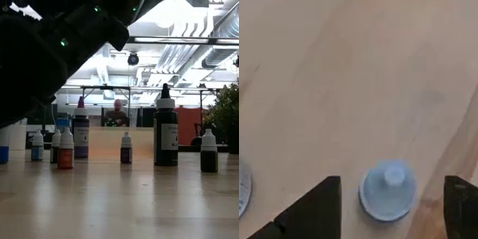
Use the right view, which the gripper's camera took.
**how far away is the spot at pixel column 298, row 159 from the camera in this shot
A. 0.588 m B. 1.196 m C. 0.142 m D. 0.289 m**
C

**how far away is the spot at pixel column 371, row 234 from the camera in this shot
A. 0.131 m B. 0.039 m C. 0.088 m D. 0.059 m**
A

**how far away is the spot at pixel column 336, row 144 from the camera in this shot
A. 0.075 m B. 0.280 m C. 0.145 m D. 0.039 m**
C

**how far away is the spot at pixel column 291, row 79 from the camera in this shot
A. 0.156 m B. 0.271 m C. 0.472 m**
A

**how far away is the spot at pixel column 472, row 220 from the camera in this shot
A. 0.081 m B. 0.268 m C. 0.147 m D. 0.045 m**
A

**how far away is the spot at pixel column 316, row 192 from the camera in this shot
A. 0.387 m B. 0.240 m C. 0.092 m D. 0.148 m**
C

